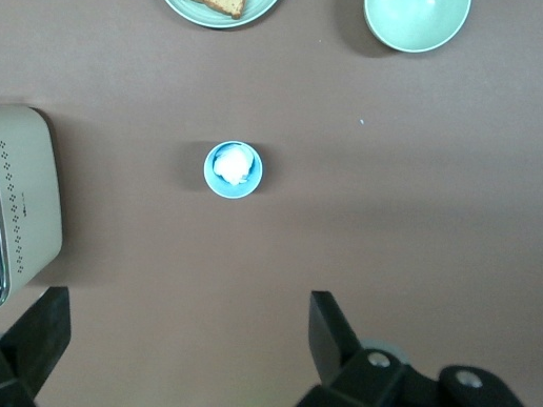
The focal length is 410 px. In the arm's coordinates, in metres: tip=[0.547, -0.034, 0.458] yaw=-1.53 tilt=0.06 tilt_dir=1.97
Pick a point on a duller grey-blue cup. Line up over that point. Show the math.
Duller grey-blue cup: at (234, 168)
Going straight down, the gripper lands at: (224, 171)
Gap right in the image ~ 0.013 m
Gap up in the image ~ 0.003 m
Image right, in the arm's axes = (cos(yaw), sin(yaw)) = (cos(-1.53), sin(-1.53)) = (0.041, -0.999)
Image up, in the arm's axes = (-sin(yaw), cos(yaw)) = (0.999, 0.041)
Move = gap right * image right + gap up * image up = 0.013 * (0.041, -0.999) + 0.003 * (0.999, 0.041) = (0.004, -0.013) m
Target = tip + move = (0.547, -0.034) + (0.004, -0.013) = (0.551, -0.047) m
Distance to move = sqrt(0.004**2 + (-0.013)**2) = 0.014 m
Lined up already (within 0.02 m)? 0.014 < 0.02, so yes
